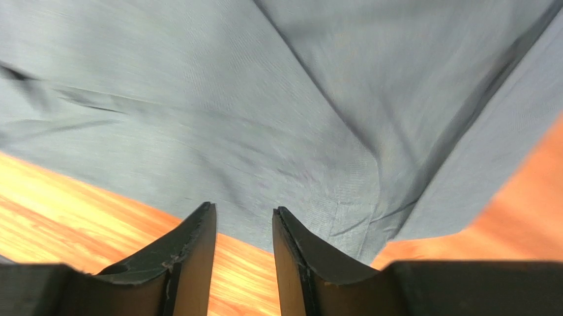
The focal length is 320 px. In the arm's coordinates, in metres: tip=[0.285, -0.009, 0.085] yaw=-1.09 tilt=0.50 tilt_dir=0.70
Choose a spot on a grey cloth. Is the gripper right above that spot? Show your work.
Grey cloth: pixel (251, 106)
Where the gripper would land: (257, 158)
Error right in the picture ≈ -0.005 m
Error up in the picture ≈ 0.036 m
Picture right, in the arm's axes = (cos(yaw), sin(yaw)) = (cos(-1.09), sin(-1.09)) = (0.462, -0.887)
Picture up, in the arm's axes = (-sin(yaw), cos(yaw)) = (0.887, 0.462)
Move = error right × picture right + error up × picture up = -0.005 × (0.462, -0.887) + 0.036 × (0.887, 0.462) = (0.030, 0.021) m
Goal = tip + move = (0.285, -0.009) + (0.030, 0.021) = (0.315, 0.012) m
Length of the move = √(0.030² + 0.021²) = 0.037 m
Lined up (within 0.02 m)? 0.037 ≥ 0.02, so no
